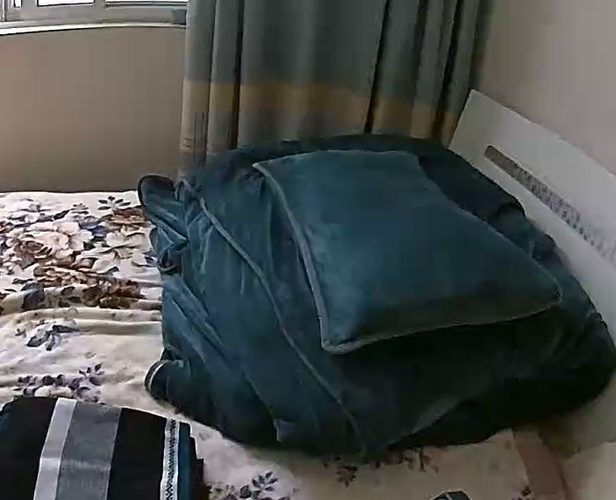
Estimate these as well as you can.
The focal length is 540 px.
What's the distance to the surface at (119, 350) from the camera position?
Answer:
0.96 meters.
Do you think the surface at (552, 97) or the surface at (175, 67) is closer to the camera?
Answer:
The surface at (552, 97).
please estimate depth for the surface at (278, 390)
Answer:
0.81 meters.
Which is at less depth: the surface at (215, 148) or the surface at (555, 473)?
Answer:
The surface at (555, 473).
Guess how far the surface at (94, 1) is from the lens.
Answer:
1.56 meters.
